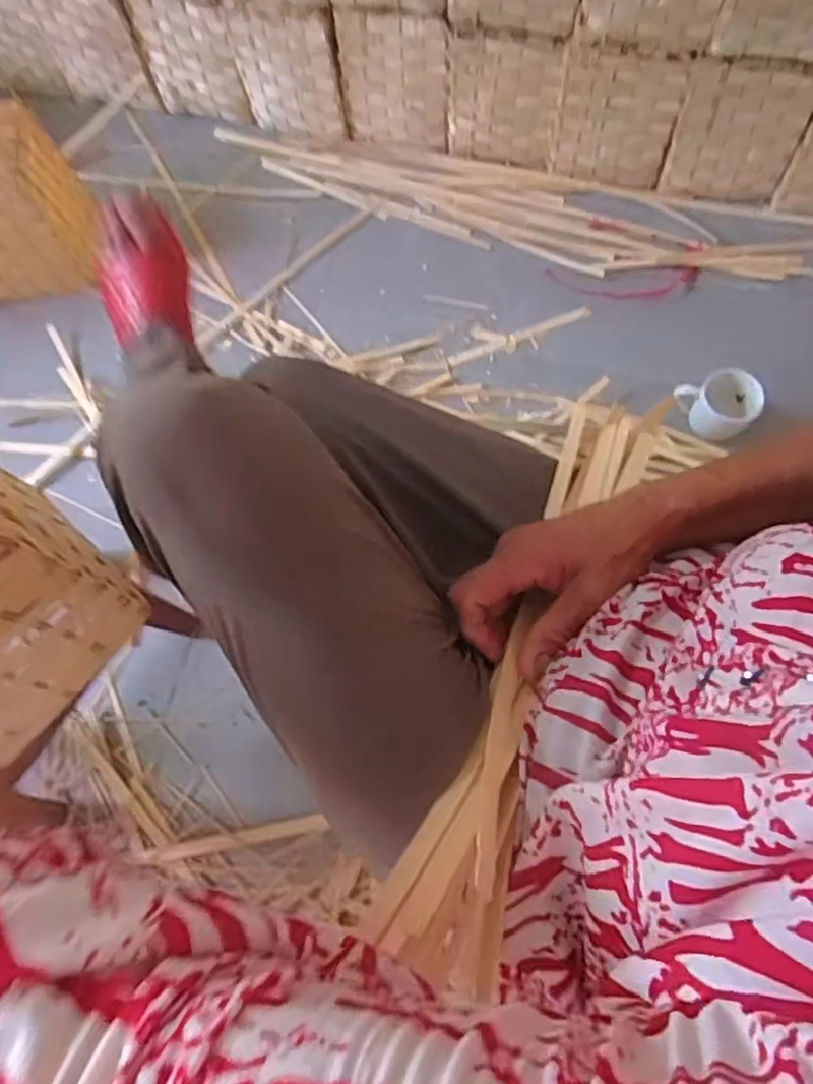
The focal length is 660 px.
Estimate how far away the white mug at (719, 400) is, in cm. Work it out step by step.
Edge pixels: (687, 425), (763, 387)
True size ≈ 11.7 cm
Size in pixels = √((763 - 687)² + (425 - 387)²) = 85 px
Depth = focal length · true size / size in pixels = 660 · 11.7 / 85 = 90.8 cm
